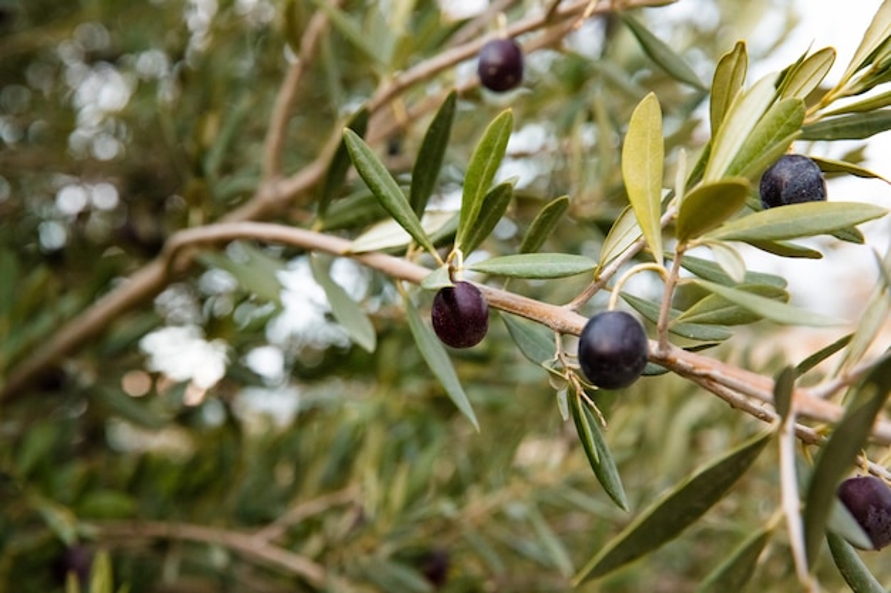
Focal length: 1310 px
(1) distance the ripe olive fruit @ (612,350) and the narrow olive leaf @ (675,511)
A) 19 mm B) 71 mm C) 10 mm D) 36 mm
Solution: D
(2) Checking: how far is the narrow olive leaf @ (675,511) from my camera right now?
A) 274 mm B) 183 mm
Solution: A
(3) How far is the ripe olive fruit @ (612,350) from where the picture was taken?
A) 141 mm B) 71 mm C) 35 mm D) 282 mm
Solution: D
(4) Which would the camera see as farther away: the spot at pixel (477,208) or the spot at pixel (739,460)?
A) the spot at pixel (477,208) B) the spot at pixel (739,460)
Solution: A
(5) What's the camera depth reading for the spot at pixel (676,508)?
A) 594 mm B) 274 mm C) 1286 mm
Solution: B
